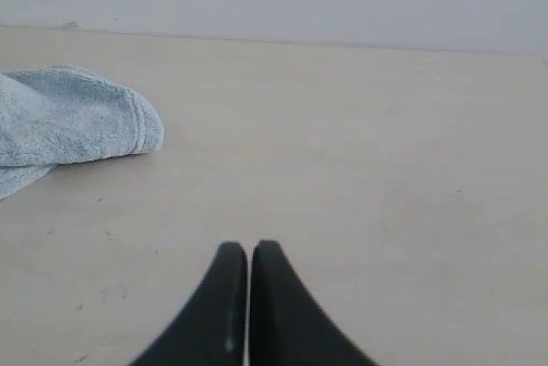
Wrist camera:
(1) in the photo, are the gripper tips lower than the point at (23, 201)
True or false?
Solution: true
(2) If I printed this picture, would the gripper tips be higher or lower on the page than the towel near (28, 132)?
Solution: lower
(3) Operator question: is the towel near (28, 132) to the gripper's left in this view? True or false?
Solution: true
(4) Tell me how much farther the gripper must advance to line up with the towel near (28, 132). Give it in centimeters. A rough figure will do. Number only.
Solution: 28
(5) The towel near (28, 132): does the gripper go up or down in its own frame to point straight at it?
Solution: down
